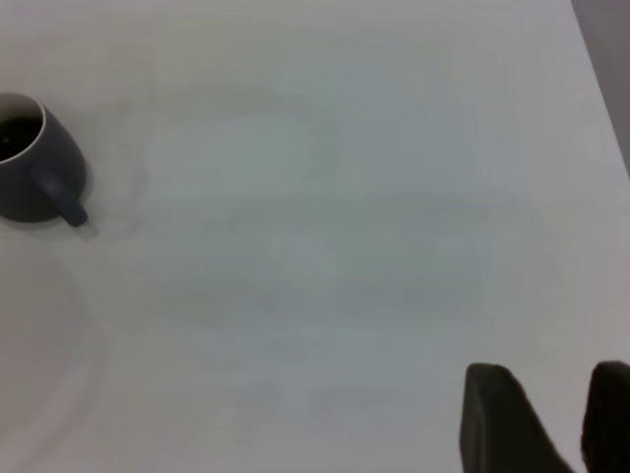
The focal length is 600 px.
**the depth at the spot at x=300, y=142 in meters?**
0.603 metres

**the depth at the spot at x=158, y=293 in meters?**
0.518 metres

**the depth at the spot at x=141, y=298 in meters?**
0.516 metres

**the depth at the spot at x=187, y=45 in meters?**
0.668 metres

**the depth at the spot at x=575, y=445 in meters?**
0.462 metres

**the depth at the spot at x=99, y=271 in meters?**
0.527 metres

